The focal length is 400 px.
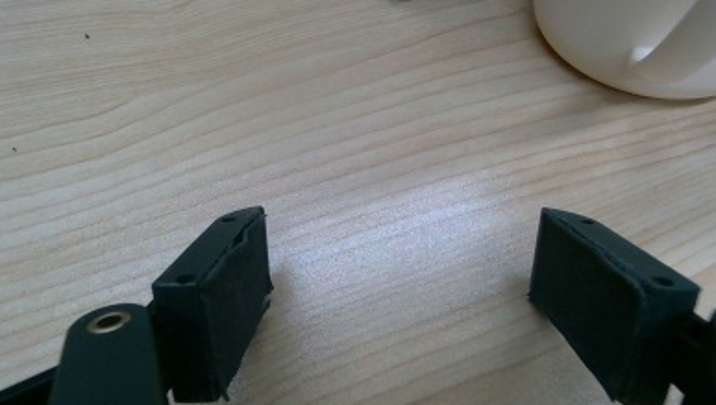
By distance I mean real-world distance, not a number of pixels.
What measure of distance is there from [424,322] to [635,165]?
8.5cm

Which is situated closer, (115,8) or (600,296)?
(600,296)

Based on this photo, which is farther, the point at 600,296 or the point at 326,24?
the point at 326,24

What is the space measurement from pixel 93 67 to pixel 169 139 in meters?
0.049

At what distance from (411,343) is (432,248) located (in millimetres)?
26

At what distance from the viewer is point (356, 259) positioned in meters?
0.108

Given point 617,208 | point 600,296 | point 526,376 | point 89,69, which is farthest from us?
point 89,69

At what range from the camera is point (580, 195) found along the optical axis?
4.65 inches

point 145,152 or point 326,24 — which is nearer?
point 145,152

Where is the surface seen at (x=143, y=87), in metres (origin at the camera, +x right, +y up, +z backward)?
(-0.075, 0.040, -0.141)

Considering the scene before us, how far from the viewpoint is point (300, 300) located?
10.2 cm

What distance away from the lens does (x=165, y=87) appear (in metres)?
0.141

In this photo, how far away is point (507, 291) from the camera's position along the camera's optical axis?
10.3 cm

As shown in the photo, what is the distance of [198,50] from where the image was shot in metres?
0.151

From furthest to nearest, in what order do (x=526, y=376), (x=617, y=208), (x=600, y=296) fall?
(x=617, y=208) → (x=526, y=376) → (x=600, y=296)

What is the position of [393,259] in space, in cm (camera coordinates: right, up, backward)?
(0.9, -1.5, -10.8)

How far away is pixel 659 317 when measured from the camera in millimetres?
60

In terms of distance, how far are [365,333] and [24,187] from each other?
4.34 inches

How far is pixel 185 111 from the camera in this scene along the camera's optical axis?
13.5cm

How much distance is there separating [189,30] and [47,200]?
82mm

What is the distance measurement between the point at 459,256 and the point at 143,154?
0.101 m

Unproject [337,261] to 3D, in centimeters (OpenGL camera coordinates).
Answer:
(-0.5, -1.6, -10.7)

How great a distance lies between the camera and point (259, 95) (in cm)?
13.9
